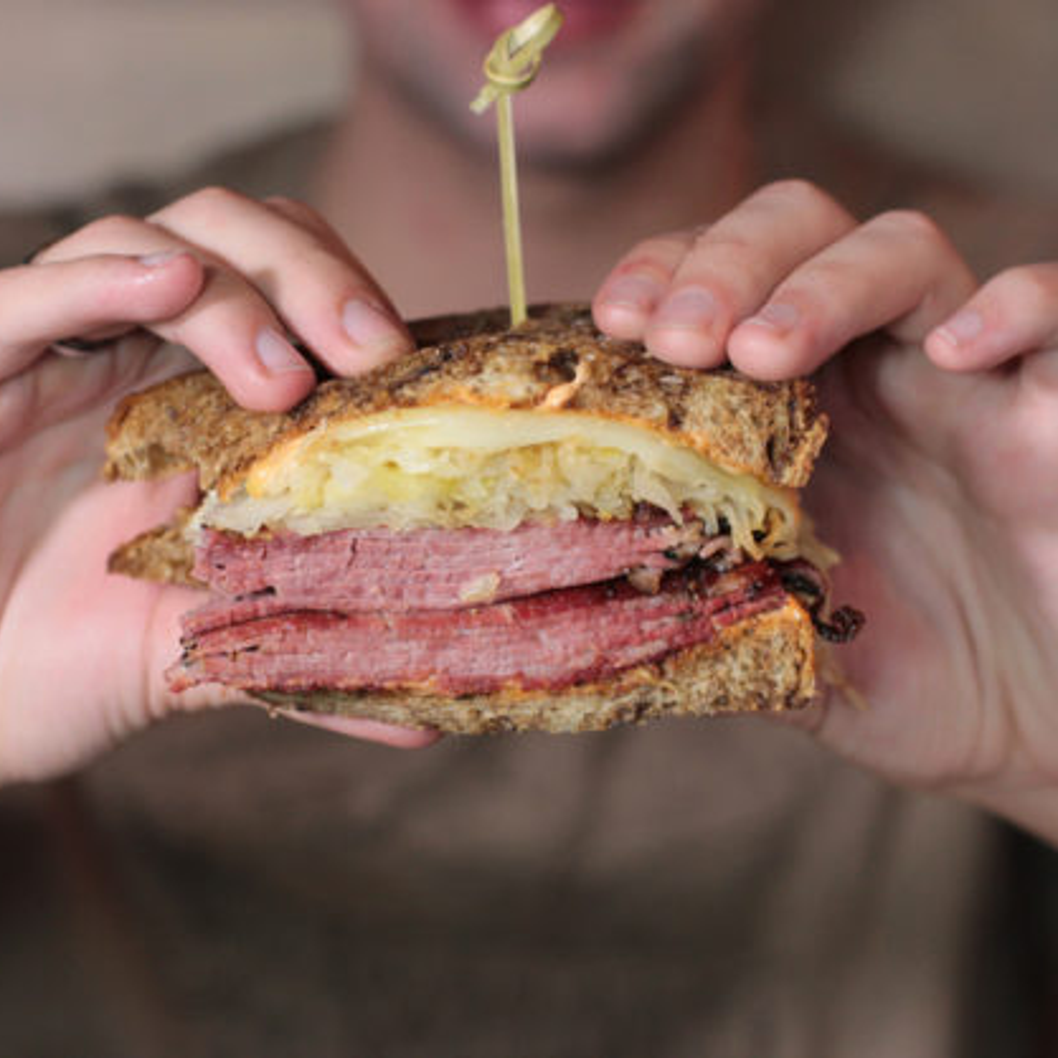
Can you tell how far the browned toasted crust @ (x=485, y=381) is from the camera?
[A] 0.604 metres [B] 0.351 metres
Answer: B
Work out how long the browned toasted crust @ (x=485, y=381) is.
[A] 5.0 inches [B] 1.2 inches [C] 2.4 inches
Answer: A
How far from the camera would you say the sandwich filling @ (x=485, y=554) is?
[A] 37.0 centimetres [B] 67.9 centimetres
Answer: A
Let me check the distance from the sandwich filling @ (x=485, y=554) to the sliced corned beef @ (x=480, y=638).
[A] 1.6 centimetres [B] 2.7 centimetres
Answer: A
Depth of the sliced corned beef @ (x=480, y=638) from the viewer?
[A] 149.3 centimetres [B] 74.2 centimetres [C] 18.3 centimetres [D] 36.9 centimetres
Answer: D
